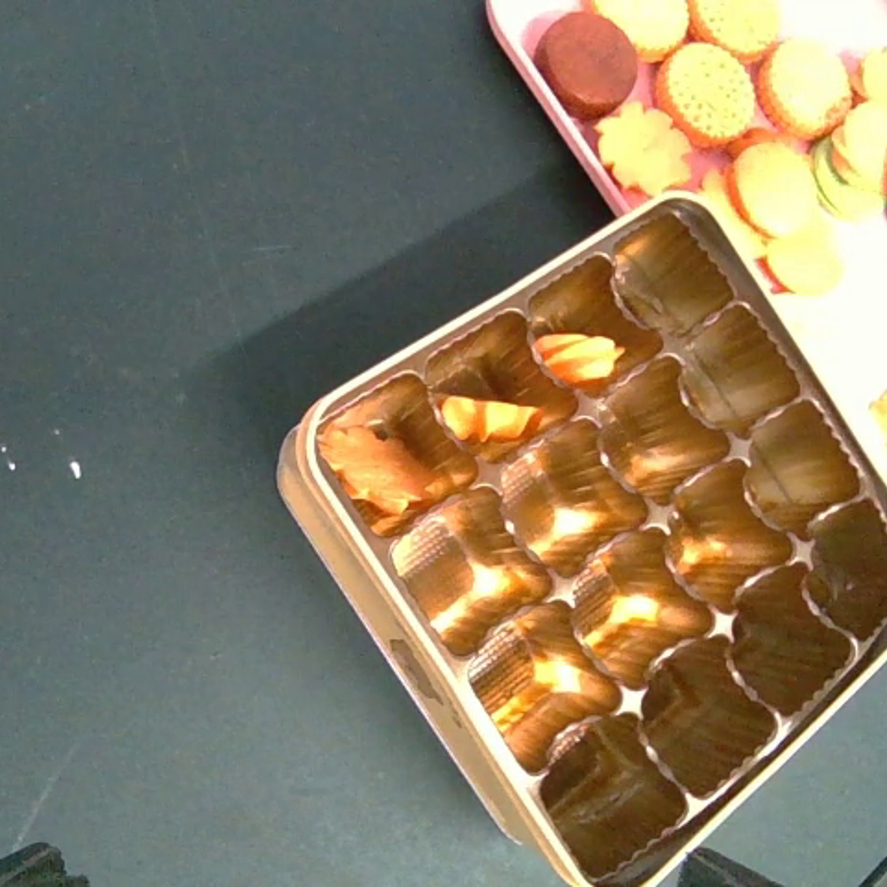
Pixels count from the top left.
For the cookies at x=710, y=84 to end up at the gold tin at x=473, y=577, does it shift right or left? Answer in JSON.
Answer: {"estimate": "left"}
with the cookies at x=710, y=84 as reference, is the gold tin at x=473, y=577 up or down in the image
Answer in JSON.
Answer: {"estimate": "down"}
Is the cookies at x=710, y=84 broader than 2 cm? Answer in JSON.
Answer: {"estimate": true}
